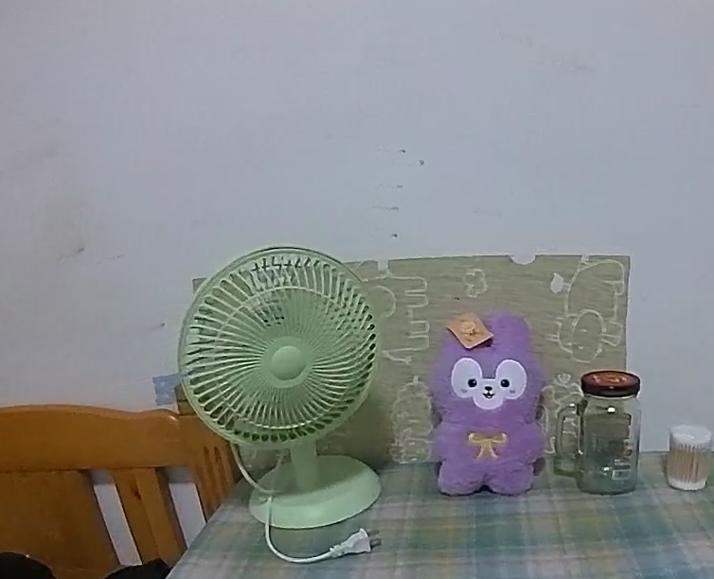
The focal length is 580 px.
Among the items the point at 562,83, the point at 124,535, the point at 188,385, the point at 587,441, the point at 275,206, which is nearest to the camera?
the point at 188,385

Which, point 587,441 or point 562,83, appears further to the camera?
point 562,83

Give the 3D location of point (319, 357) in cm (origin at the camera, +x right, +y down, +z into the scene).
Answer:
(-3.8, 6.7, 59.2)

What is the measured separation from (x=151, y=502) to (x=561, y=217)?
0.735m

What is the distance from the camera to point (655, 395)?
0.707m

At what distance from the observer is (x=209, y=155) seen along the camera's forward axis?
2.593 feet

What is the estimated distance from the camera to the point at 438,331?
0.760 m

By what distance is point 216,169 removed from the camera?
79.1 cm

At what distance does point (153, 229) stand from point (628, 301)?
0.665m

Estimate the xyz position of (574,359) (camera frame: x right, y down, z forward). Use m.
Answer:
(0.285, 0.087, 0.727)

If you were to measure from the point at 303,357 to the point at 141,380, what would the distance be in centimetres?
39.6

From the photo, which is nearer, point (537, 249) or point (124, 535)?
point (537, 249)

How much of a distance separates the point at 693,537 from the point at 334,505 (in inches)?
16.37

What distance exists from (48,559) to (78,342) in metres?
0.430

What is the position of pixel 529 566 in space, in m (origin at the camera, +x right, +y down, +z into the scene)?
(0.162, 0.266, 0.499)

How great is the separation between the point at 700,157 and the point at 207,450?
2.575 ft

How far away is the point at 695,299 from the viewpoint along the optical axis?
68.1 cm

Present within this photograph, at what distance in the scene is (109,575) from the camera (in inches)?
35.52

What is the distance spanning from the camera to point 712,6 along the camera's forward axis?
0.627 metres

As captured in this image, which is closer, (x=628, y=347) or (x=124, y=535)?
(x=628, y=347)

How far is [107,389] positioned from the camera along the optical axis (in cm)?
86.6

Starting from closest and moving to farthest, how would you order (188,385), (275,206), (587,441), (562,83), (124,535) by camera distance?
(188,385) < (587,441) < (562,83) < (275,206) < (124,535)

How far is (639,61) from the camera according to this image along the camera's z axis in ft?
2.169
